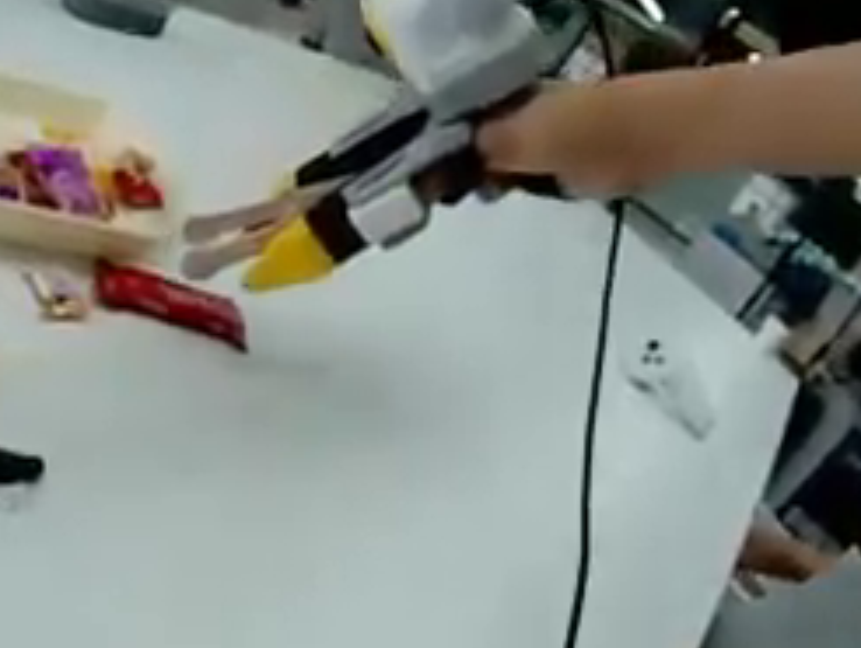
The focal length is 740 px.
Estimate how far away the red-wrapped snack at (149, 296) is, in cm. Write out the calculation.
Actual span ~ 8.7 cm
Edges: (96, 279), (242, 326)
Apparent span = sqrt((242 - 96)**2 + (326 - 279)**2) = 153 px
Distance from the camera = focal length * actual span / apparent span = 740 * 8.7 / 153 = 42.1 cm
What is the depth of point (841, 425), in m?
2.576
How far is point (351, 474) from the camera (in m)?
0.379
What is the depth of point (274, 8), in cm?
452.4
